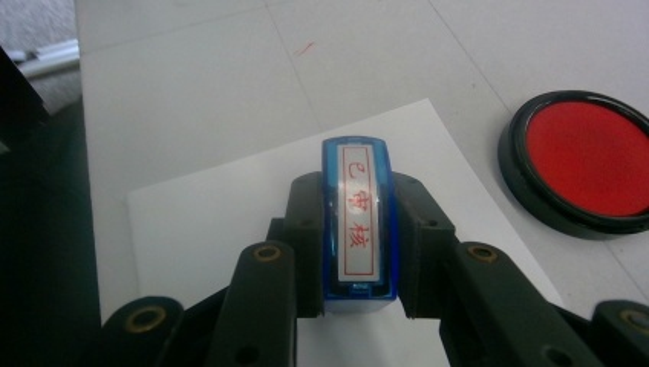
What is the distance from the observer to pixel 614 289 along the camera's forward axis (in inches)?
5.13

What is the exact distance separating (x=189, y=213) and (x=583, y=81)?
208 millimetres

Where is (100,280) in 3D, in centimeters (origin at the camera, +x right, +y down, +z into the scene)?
(-8.9, 3.9, 13.2)

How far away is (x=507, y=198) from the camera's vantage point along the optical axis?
0.479 ft

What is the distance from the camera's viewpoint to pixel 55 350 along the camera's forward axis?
13.8cm

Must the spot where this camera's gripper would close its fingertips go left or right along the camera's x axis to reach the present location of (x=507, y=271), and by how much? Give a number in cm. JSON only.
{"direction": "right", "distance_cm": 2.7}

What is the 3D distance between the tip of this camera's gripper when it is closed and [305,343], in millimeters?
56

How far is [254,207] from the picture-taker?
0.473 feet

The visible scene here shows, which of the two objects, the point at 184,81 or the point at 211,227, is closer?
the point at 211,227

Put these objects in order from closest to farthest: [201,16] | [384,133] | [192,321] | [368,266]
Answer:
1. [192,321]
2. [368,266]
3. [384,133]
4. [201,16]

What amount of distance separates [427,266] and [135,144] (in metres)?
0.144

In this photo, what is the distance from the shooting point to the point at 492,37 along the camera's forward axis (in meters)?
0.186

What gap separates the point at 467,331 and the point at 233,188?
11.1 cm

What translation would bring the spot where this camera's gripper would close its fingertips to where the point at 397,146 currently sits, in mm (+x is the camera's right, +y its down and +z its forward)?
(26, -24, 44)

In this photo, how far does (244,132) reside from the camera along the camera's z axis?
0.160m

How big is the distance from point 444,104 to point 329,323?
117 mm

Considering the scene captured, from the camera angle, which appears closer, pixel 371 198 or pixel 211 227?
pixel 371 198

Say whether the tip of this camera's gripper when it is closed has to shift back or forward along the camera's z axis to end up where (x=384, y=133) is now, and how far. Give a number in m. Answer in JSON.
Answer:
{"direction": "forward", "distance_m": 0.047}

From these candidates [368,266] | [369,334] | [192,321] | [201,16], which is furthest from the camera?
[201,16]

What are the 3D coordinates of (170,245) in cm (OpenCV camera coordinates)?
(-6.3, 2.6, 13.7)

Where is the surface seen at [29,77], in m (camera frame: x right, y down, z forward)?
(-0.984, -0.354, 1.106)

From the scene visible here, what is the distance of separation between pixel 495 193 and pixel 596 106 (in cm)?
6.3

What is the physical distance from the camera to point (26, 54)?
113.7 centimetres

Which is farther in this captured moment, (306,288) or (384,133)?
(384,133)

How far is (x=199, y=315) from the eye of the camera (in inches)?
2.53

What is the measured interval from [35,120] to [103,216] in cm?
31.0

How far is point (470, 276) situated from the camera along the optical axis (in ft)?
0.207
